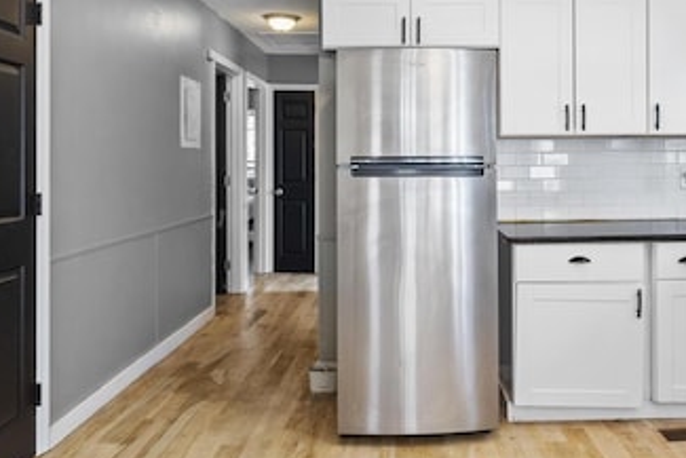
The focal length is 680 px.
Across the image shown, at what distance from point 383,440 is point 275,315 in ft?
8.65

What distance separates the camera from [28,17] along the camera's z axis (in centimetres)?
279

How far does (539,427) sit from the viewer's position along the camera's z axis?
316cm

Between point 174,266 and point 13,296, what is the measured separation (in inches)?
72.5

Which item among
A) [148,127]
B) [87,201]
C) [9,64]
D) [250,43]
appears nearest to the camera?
[9,64]

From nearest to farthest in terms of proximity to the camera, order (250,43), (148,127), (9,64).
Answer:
(9,64) < (148,127) < (250,43)

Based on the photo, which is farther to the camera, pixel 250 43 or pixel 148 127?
pixel 250 43

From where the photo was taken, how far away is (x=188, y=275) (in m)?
4.94

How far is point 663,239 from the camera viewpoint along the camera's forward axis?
2.98 metres

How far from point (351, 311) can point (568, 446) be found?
1.11m

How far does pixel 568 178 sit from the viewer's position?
363cm

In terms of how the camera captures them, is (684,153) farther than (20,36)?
Yes

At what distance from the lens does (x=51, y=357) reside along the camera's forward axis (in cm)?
307

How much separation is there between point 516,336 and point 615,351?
0.46 metres

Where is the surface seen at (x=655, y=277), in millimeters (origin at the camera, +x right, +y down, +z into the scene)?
(1438, 221, 3036)

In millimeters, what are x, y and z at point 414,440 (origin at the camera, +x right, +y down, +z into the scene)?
(332, 940, 3118)

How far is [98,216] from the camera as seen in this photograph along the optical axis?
347 centimetres

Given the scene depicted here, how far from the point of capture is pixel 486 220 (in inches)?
117

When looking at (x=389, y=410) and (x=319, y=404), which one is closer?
(x=389, y=410)

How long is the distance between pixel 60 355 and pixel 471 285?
184 cm

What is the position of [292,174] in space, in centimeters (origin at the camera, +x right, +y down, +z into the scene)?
(-54, -62, 750)

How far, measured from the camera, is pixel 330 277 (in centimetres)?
375

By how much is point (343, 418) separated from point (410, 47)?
1665 mm
